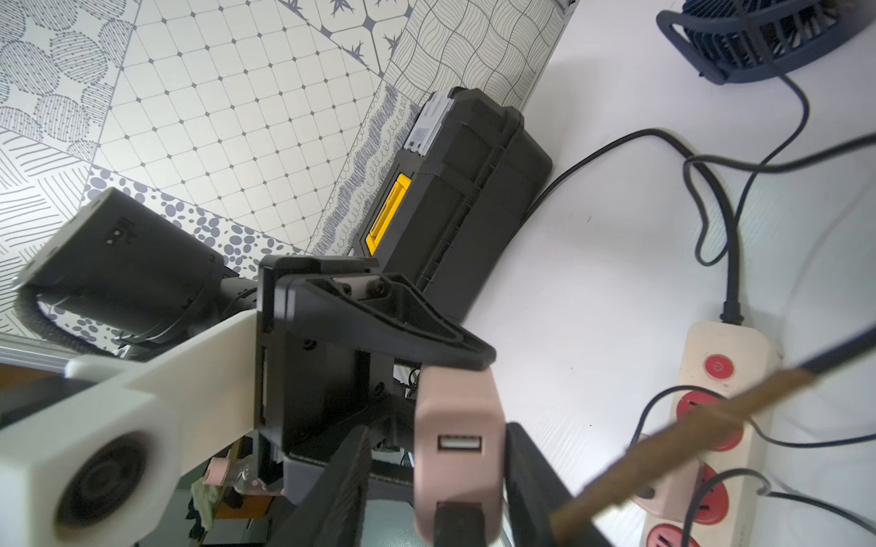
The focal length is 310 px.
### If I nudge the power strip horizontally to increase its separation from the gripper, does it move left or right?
right

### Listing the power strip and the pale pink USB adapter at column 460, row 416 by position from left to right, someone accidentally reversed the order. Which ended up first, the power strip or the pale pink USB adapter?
the power strip

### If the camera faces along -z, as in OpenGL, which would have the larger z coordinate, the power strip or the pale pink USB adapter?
the pale pink USB adapter

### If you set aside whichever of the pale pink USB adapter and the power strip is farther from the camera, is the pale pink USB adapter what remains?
yes

